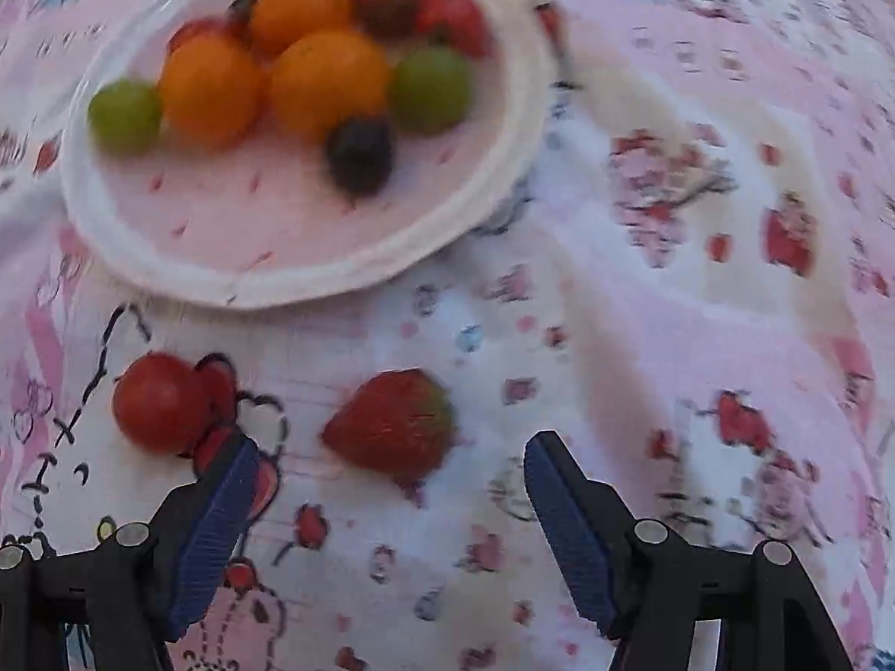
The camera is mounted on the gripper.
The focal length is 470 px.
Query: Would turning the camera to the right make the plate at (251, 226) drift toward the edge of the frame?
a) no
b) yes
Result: b) yes
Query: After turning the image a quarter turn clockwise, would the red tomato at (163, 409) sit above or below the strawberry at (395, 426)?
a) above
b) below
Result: a) above
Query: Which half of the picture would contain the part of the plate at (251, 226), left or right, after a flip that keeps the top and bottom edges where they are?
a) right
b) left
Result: a) right
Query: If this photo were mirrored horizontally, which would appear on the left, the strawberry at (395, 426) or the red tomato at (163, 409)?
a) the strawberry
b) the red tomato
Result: a) the strawberry
